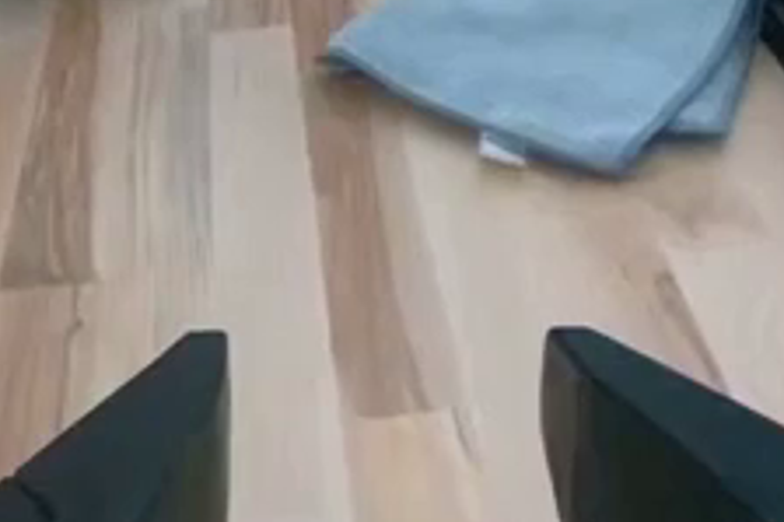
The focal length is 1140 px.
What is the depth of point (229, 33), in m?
0.60
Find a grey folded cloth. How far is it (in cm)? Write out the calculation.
Pixel: (554, 47)
Endpoints: (359, 16), (746, 78)
Span in pixels = √((746 - 359)² + (78 - 16)²) = 392 px
Real span ≈ 18.2 cm
Depth = focal length · real span / span in pixels = 1140 · 18.2 / 392 = 52.9 cm
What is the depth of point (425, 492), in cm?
36.4
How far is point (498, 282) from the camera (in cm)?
43.7
